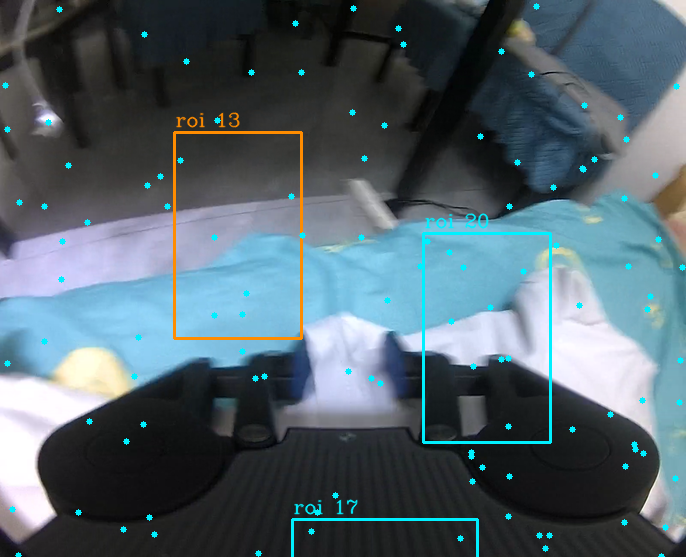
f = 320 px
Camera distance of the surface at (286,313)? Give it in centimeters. ~18.5 cm
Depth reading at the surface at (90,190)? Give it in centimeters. ~63.6 cm
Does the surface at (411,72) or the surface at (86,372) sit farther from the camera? the surface at (411,72)
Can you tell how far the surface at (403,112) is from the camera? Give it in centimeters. ~104.1 cm
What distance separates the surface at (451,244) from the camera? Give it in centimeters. ~24.6 cm
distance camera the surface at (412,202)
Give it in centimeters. ~82.7 cm
